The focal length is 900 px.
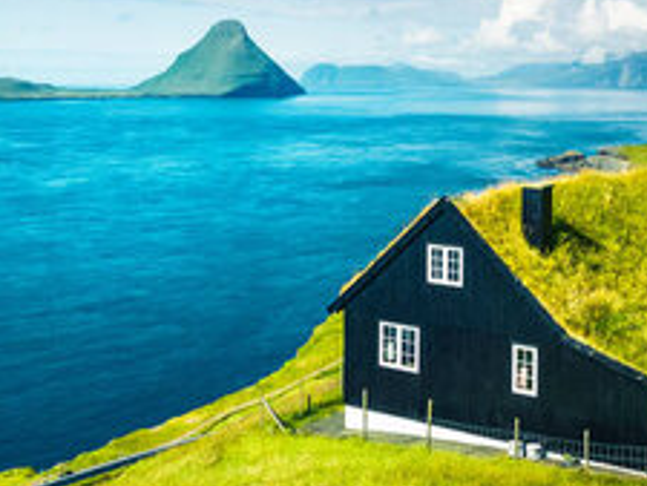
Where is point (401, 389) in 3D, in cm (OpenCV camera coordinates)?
(325, 602, 3678)

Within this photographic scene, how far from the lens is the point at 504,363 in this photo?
33.2 m

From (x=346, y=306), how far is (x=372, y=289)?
5.67ft

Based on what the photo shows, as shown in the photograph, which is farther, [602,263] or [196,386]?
[196,386]

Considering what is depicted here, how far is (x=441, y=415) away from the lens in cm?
3539

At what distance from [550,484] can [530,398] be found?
6.46m

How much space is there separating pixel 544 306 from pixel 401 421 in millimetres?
8757

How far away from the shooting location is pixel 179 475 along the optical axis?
107 ft

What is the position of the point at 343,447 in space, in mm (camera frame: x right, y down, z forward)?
(825, 7486, 33147)

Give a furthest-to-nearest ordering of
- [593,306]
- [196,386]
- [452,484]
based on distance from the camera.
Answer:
[196,386] > [593,306] > [452,484]

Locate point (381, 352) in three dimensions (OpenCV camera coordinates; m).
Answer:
(2.46, 4.53, 37.28)

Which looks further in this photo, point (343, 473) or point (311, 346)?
point (311, 346)

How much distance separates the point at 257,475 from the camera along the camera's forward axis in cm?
3011

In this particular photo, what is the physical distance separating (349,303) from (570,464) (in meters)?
11.8

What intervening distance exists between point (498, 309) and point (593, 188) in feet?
24.9

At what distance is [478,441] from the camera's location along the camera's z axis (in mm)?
34063

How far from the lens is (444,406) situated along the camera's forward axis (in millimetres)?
35317

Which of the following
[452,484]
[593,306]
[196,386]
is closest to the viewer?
[452,484]

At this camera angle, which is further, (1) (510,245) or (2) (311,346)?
(2) (311,346)

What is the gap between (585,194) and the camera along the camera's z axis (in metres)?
36.3

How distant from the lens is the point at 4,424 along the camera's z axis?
60.2m

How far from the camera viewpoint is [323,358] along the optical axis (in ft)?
205

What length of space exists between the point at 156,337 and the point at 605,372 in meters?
53.5
